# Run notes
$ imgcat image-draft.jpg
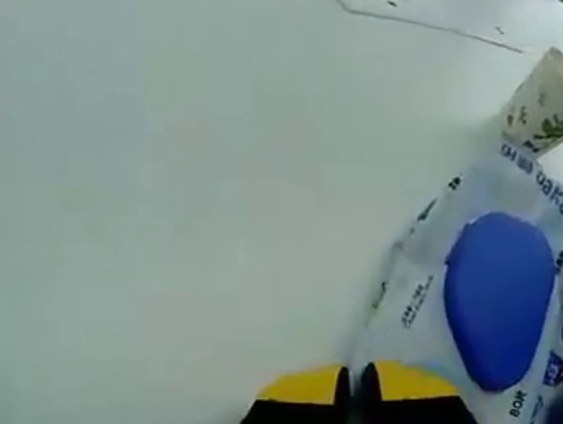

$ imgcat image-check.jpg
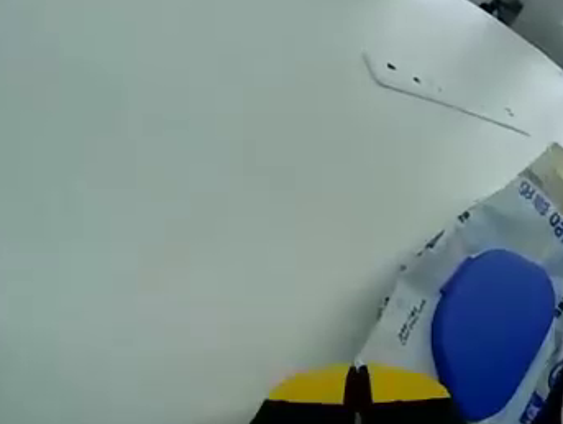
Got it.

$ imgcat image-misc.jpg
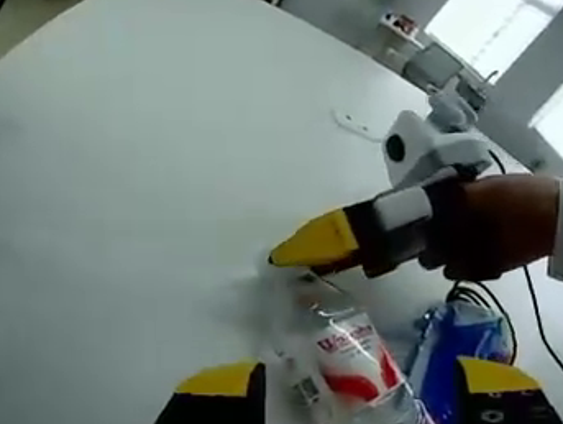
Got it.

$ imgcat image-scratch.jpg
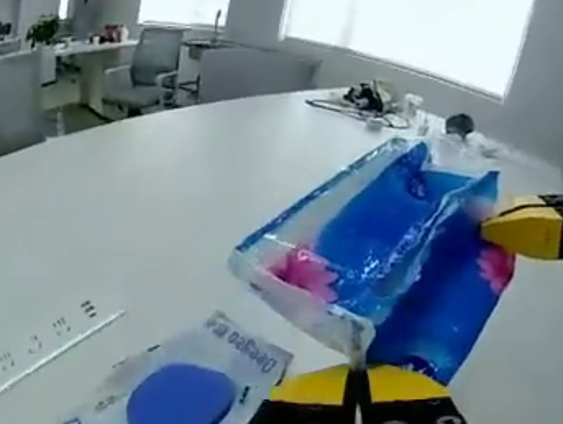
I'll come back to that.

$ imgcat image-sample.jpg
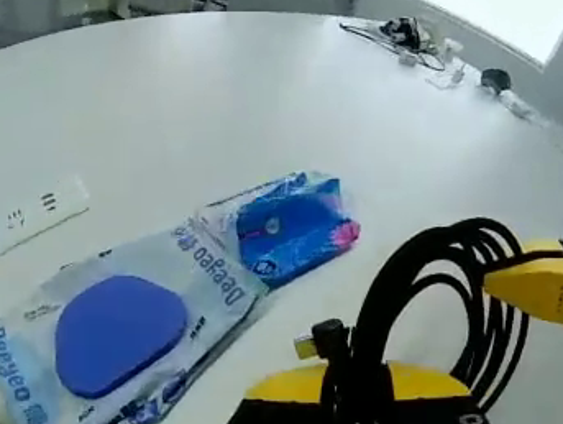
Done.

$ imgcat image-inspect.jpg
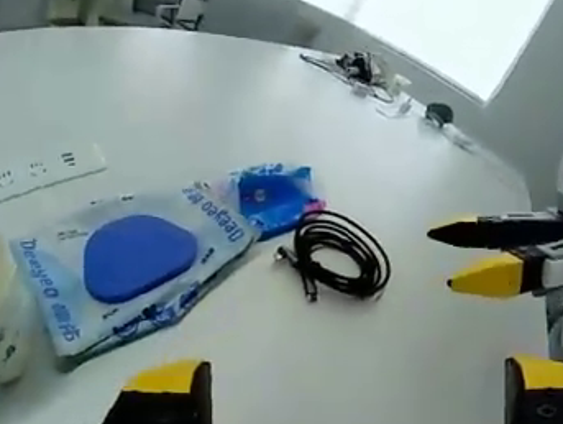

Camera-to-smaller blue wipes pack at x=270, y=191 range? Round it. 41 centimeters.
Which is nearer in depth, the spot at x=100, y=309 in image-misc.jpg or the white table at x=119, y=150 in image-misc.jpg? The spot at x=100, y=309 in image-misc.jpg.
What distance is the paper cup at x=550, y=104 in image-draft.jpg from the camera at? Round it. 18 centimeters.
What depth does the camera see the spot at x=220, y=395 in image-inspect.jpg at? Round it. 22 centimeters.
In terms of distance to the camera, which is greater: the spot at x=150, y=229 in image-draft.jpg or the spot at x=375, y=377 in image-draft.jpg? The spot at x=150, y=229 in image-draft.jpg.
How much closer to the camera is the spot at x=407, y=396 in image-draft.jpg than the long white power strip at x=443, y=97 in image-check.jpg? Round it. 26 centimeters.
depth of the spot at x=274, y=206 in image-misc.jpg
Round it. 31 centimeters.
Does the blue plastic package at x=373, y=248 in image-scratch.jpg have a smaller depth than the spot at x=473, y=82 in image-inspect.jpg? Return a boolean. True
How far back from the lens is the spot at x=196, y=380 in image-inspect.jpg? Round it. 9 centimeters.
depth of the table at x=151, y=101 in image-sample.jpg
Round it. 46 centimeters.
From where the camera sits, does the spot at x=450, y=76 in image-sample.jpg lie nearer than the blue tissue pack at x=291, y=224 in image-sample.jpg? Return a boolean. False
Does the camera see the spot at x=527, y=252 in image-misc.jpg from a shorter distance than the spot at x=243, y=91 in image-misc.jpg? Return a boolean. True
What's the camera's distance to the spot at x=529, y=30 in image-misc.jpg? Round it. 252 centimeters.
